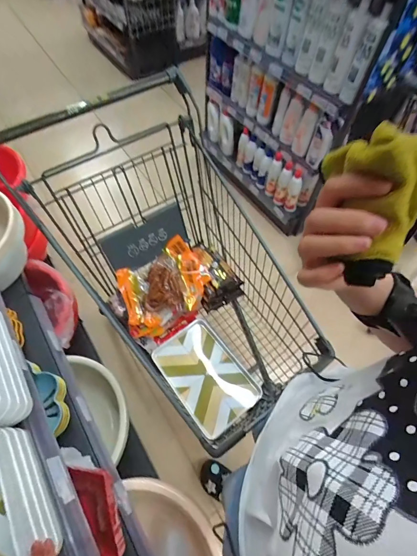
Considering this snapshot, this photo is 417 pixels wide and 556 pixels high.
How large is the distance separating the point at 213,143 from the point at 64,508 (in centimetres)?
184.2

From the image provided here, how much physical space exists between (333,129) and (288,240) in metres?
0.646

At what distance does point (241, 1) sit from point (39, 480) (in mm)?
1614

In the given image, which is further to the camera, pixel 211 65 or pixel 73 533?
pixel 211 65

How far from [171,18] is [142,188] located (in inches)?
85.56

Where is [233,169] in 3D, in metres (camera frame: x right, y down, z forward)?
(0.154, -0.672, 1.816)

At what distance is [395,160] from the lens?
188 mm

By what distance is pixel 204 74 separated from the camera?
1582 millimetres

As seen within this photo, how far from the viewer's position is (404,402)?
235 millimetres

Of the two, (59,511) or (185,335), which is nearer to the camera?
(59,511)

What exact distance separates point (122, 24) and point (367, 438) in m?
2.879

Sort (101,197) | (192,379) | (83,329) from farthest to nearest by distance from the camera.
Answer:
1. (83,329)
2. (192,379)
3. (101,197)

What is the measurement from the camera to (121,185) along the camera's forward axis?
0.788m

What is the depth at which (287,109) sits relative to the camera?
130.7cm

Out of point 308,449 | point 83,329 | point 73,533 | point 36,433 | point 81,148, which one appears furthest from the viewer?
point 81,148

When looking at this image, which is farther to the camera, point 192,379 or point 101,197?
point 192,379

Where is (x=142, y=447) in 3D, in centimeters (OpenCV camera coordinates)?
(-25.1, 64.1, 111.7)

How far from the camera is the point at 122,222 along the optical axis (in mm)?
845

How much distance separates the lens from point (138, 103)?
838 millimetres

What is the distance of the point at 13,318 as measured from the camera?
843 millimetres

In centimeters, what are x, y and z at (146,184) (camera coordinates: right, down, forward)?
(-17.4, -26.5, 82.3)

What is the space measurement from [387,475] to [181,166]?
0.835m

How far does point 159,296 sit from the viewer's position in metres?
0.914
